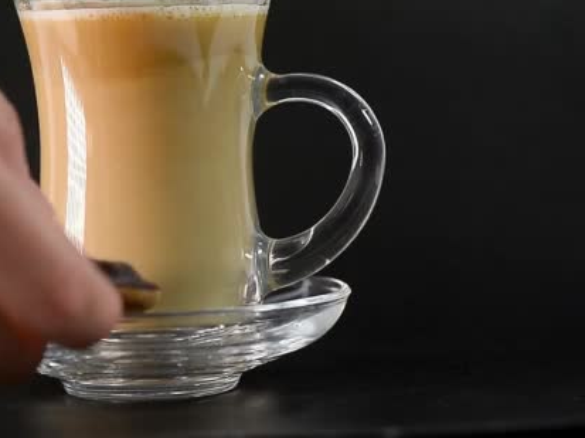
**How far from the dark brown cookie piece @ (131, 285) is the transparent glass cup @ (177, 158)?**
Straight line: 64 mm.

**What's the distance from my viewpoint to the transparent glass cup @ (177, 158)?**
771 mm from the camera.

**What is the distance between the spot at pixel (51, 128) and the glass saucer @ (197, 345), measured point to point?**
roughly 91 mm

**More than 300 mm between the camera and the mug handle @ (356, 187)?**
Yes

